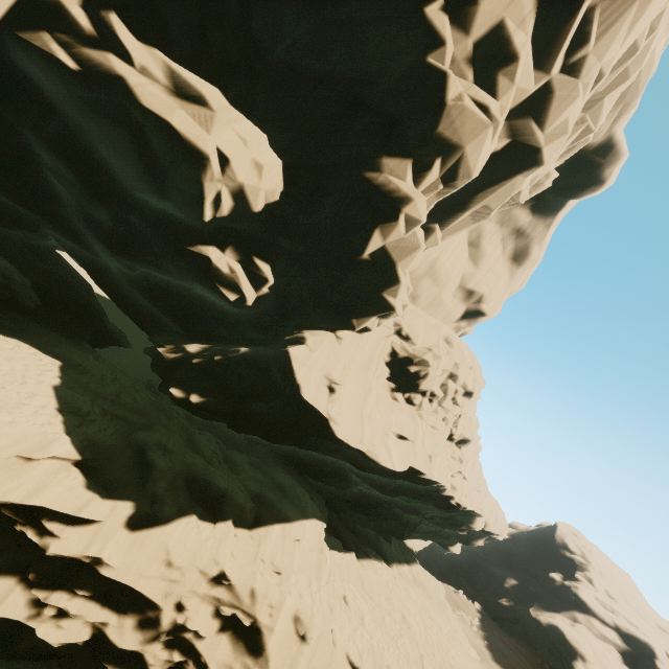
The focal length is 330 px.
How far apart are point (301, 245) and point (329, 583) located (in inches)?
606

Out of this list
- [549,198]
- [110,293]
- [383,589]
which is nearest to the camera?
[110,293]

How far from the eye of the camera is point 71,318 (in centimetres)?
1602

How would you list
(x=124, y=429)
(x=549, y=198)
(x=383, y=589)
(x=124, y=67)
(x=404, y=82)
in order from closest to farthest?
(x=124, y=67)
(x=404, y=82)
(x=124, y=429)
(x=383, y=589)
(x=549, y=198)

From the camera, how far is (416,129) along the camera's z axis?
12.2 m

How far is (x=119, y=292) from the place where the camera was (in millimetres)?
16891

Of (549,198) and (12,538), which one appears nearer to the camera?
(12,538)

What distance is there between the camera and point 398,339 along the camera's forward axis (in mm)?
19156

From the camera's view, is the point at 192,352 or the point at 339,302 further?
the point at 339,302

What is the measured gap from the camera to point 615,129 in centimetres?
2181

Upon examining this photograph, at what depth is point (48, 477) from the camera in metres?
9.39

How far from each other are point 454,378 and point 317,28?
1639cm

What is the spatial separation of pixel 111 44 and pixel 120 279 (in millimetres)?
10387

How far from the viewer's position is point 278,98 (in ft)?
39.3

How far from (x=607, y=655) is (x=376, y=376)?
53958 mm

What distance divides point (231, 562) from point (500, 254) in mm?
27676

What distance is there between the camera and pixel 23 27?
8820mm

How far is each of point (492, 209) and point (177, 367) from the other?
18.1 m

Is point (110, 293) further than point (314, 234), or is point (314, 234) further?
point (110, 293)

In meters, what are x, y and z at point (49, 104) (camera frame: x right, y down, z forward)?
(-8.66, -7.00, 10.16)

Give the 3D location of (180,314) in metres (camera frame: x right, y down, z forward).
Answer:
(-7.32, -0.97, 15.88)

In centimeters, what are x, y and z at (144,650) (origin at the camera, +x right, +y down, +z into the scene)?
(-547, 911, 964)

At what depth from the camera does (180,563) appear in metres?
10.3
